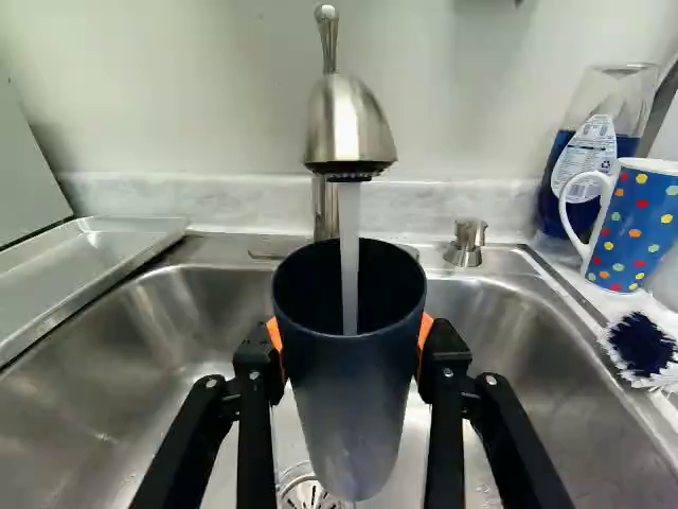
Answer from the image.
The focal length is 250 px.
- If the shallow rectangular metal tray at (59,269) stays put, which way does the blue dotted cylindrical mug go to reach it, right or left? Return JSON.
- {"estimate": "left"}
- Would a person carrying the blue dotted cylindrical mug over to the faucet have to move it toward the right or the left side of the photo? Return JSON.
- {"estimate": "left"}
